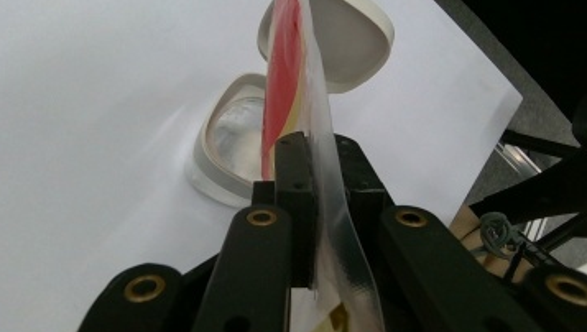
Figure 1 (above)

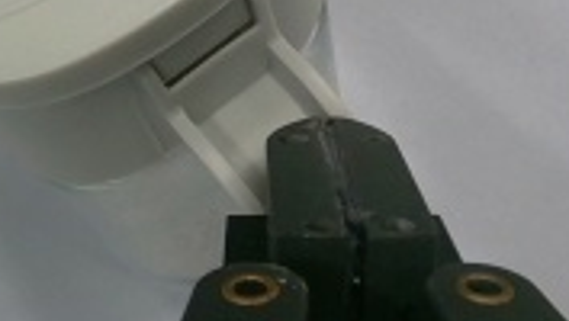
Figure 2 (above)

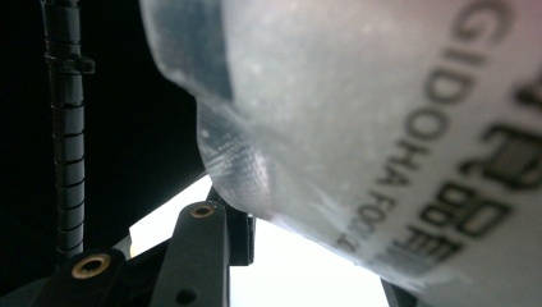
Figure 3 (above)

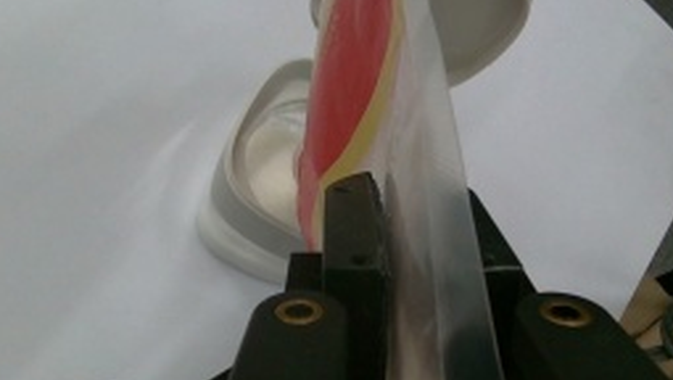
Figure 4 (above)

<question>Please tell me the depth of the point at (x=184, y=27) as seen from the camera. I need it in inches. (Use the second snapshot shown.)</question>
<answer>4.0 inches</answer>
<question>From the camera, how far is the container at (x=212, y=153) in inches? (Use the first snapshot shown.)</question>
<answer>8.5 inches</answer>
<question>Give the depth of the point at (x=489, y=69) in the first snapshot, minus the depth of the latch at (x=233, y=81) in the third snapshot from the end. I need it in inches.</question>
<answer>13.7 inches</answer>
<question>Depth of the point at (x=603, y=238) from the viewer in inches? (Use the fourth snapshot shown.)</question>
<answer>15.1 inches</answer>
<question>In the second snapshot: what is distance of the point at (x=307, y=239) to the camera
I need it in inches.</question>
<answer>3.2 inches</answer>
